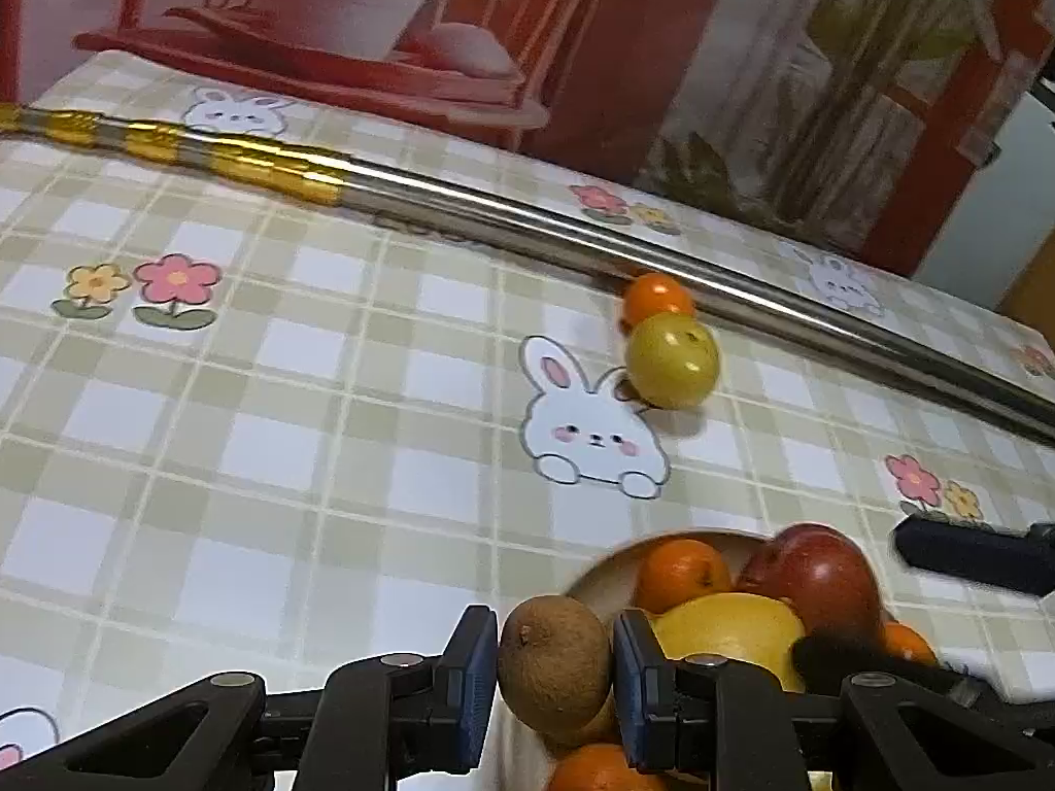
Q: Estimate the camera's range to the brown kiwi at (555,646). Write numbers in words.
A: fourteen centimetres
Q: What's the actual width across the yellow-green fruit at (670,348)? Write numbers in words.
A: five centimetres
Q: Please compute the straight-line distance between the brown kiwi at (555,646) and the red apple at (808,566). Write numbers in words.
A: fifteen centimetres
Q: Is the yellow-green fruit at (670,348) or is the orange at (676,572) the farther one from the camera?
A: the yellow-green fruit
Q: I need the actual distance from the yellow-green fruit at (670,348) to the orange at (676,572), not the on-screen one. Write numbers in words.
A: thirteen centimetres
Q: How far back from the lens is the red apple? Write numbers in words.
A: twenty-five centimetres
